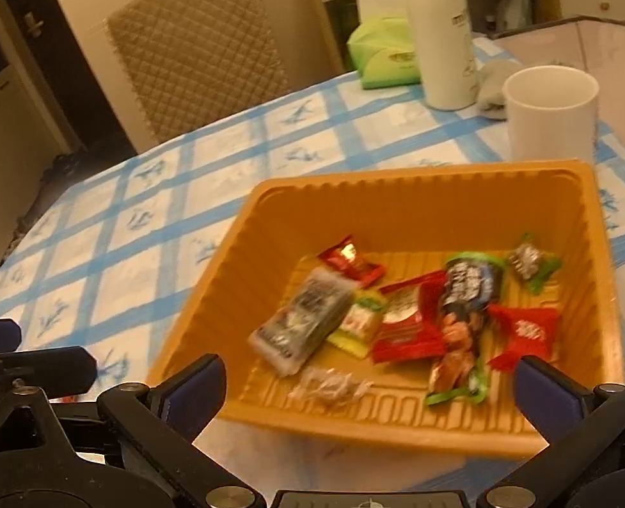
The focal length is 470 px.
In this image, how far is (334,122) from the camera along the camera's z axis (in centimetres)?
59.5

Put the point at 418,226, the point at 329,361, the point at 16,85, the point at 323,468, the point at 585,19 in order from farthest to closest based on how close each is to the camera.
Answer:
1. the point at 16,85
2. the point at 585,19
3. the point at 418,226
4. the point at 329,361
5. the point at 323,468

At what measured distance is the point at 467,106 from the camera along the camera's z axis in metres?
0.521

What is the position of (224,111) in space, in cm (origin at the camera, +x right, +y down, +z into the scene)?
(-25.6, -39.9, 130.1)

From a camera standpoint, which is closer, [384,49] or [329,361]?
[329,361]

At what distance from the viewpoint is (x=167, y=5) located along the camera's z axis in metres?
1.120

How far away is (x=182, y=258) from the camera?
49.2 cm

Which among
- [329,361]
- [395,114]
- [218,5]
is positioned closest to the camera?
[329,361]

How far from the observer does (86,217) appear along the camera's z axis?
652mm

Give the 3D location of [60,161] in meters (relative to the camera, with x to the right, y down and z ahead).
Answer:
(-1.775, -0.624, 2.969)

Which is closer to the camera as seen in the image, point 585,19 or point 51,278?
point 51,278

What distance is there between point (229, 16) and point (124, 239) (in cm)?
84.7

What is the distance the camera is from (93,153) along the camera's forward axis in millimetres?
3057

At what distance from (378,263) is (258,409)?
18.0 cm

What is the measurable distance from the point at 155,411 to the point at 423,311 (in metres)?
0.234

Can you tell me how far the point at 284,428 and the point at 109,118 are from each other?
10.971 feet

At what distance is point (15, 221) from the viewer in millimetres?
2432

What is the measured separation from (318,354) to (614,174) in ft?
1.003

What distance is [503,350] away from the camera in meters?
0.287

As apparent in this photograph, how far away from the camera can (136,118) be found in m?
1.514

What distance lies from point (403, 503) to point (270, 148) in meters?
0.576

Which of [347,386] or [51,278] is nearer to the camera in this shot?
[347,386]

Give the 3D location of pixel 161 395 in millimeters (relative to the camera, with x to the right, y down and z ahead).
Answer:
(-33, 31, 98)
